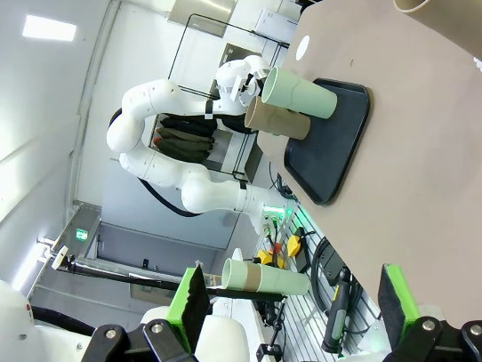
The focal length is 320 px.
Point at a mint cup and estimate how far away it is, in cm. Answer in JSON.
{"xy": [289, 92], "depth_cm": 67.0}
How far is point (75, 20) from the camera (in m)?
2.717
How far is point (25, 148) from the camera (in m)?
2.549
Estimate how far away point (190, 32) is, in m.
3.927
